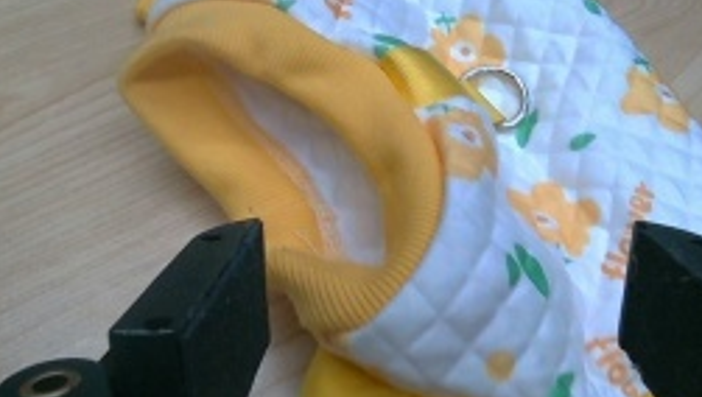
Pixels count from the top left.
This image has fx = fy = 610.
The range from the camera to the garment near (524, 157) is 7.6 in.
Seen from the camera, pixel (40, 331) lies at a depth of 6.4 in.
The distance from the camera to pixel (328, 71) comes out to 6.3 in.
Seen from the camera, pixel (541, 157) lies at a depth of 7.5 in.
Straight-line distance, pixel (328, 71) to the garment near (524, 157): 2.9 in.
The distance from the camera to pixel (653, 124) is 7.2 in.
